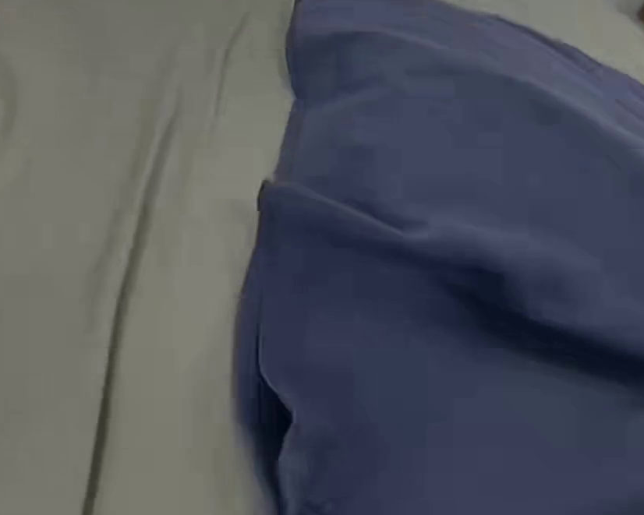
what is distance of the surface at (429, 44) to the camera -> about 0.313 meters
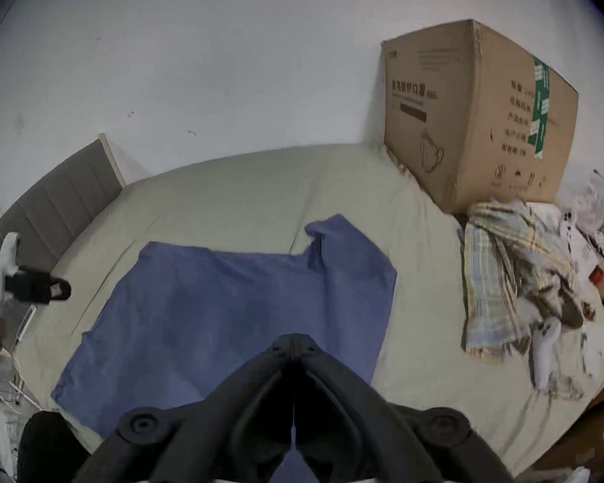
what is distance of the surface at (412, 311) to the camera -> about 0.312 meters
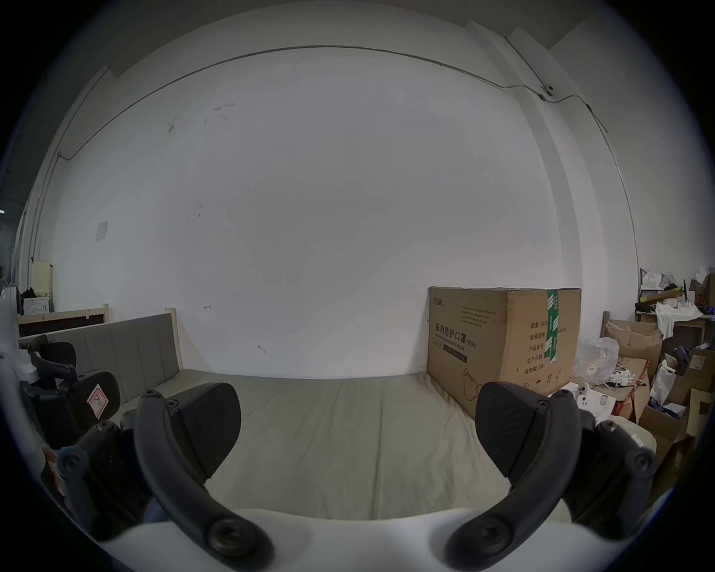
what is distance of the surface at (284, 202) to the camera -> about 1.050 meters
